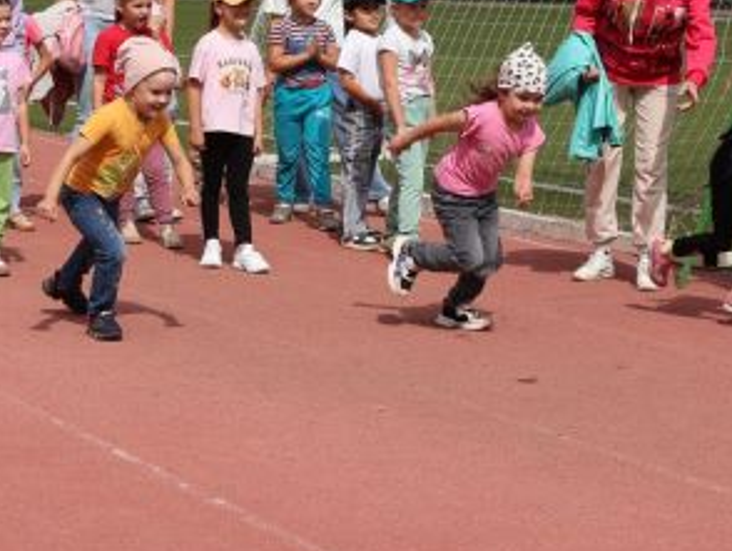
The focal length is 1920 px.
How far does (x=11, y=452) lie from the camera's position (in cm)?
687

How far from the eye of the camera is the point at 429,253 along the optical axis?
9.44 meters

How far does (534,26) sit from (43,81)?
1121cm

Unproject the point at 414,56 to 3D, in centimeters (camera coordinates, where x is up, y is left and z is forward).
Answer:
(137, -30, 1200)

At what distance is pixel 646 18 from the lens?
10.7 metres

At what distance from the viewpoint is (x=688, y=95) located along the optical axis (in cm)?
1070

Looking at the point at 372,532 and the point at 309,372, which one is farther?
the point at 309,372

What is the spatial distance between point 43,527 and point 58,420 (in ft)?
4.62

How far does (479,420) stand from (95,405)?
1.53 meters

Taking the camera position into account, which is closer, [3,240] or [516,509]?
[516,509]

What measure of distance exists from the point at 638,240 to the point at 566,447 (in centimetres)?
391

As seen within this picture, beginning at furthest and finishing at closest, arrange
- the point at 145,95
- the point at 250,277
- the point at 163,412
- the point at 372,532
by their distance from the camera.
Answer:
the point at 250,277 → the point at 145,95 → the point at 163,412 → the point at 372,532

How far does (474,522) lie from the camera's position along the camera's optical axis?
20.4ft

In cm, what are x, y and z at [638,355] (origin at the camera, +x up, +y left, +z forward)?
(-38, -129, 912)

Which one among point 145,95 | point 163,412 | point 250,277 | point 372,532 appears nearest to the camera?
point 372,532

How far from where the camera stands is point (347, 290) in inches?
419

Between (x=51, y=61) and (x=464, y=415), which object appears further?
(x=51, y=61)

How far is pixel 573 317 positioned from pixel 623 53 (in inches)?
67.4

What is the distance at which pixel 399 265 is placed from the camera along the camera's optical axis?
958 centimetres

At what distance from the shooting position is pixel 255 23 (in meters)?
13.2

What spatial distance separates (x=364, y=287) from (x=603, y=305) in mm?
1337

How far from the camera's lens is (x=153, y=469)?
264 inches

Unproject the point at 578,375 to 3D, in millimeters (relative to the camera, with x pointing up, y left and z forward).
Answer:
(-446, -953, 8624)
